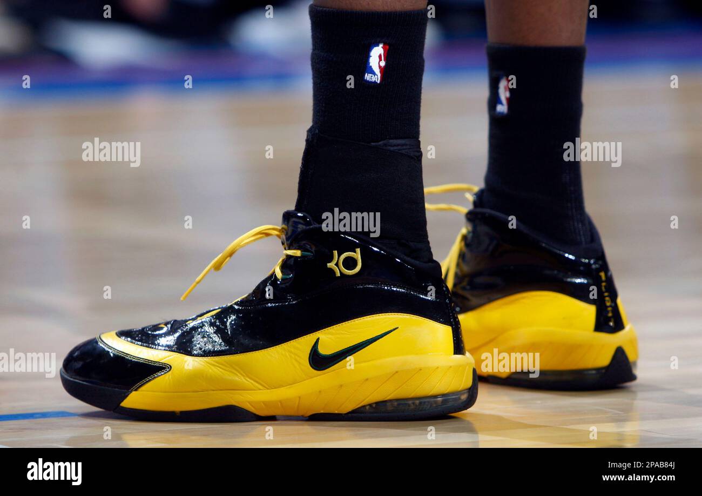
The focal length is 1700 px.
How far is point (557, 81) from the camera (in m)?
1.643
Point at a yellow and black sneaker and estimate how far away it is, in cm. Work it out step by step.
Pixel: (294, 343)
Opposite edges: (61, 374), (457, 320)
Size in pixels = √((457 - 61)² + (374 - 320)²) = 400 px
True size ≈ 34.0 cm
Distance from the camera = focal length × true size / size in pixels = 1700 × 34.0 / 400 = 144.5 cm
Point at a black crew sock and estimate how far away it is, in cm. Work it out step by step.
Pixel: (369, 124)
Opposite edges: (360, 12), (381, 243)
Size in pixels = √((381 - 360)² + (243 - 12)²) = 232 px
True size ≈ 20.0 cm
Distance from the camera = focal length × true size / size in pixels = 1700 × 20.0 / 232 = 146.6 cm
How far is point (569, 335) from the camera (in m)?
1.595
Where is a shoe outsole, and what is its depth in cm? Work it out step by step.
Pixel: (243, 414)
Opposite edges: (63, 386), (470, 405)
Size in pixels = √((470 - 63)² + (405 - 386)²) = 407 px
True size ≈ 34.5 cm
Distance from the camera = focal length × true size / size in pixels = 1700 × 34.5 / 407 = 144.1 cm
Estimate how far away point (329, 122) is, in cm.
146.5
